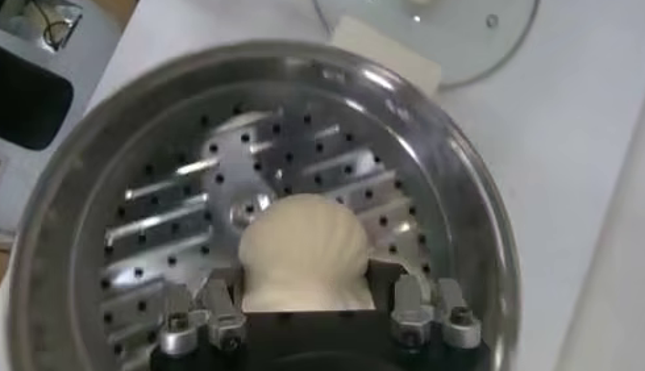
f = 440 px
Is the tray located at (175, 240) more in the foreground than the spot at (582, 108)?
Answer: yep
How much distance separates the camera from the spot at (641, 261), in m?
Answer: About 0.497 m.
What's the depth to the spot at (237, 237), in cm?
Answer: 31.9 cm from the camera.
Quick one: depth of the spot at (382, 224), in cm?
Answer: Somewhere near 33.9 cm.
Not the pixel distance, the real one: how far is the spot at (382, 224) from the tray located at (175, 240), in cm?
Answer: 15.6 cm or so.
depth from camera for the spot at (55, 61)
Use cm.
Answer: I'd estimate 93.5 cm.
